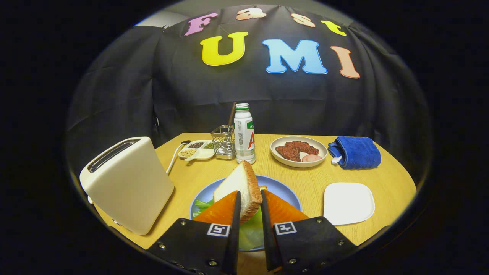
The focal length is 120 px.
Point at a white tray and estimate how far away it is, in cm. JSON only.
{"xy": [204, 154], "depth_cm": 43.0}
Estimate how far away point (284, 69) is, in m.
0.557
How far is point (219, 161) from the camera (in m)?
0.397
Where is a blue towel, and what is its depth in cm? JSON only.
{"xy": [345, 146], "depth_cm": 30.9}
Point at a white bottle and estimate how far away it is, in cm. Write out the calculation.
Location: (243, 119)
Endpoints: (234, 134), (253, 133)
Apparent span = sqrt((253 - 234)^2 + (134 - 133)^2) = 19 px
Physical span ≈ 5.3 cm
Depth = focal length * physical span / apparent span = 120 * 5.3 / 19 = 33.5 cm
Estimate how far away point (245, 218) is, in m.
0.106
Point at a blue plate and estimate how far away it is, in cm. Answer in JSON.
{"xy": [276, 186], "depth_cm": 23.9}
